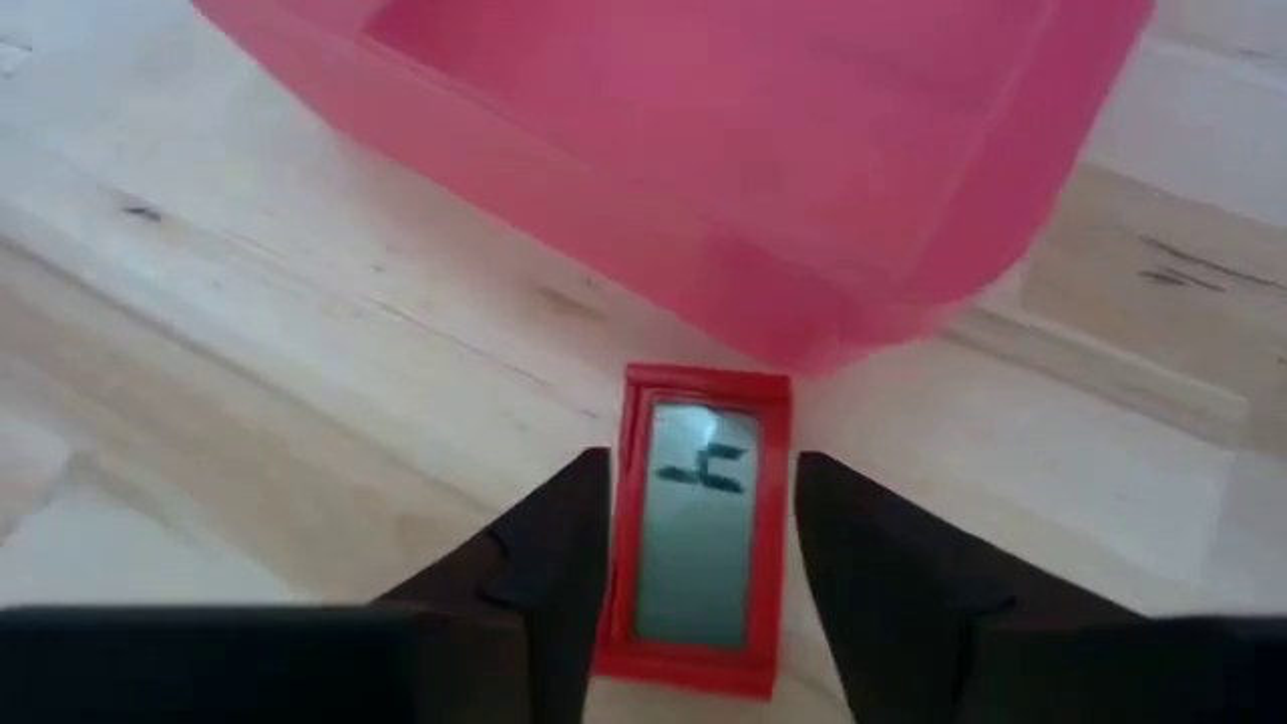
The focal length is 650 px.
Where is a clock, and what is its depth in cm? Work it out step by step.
Pixel: (690, 624)
Opposite edges: (683, 685), (719, 371)
Apparent span = √((719 - 683)² + (685 - 371)²) = 316 px
Real span ≈ 5.8 cm
Distance = focal length · real span / apparent span = 650 · 5.8 / 316 = 11.9 cm
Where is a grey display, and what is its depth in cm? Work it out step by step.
Pixel: (704, 451)
Opposite edges: (688, 643), (706, 406)
Apparent span = √((706 - 688)² + (643 - 406)²) = 238 px
Real span ≈ 4.4 cm
Distance = focal length · real span / apparent span = 650 · 4.4 / 238 = 12.0 cm
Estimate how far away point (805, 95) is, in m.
0.167
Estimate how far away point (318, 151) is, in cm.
17.4
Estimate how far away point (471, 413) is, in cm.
14.9
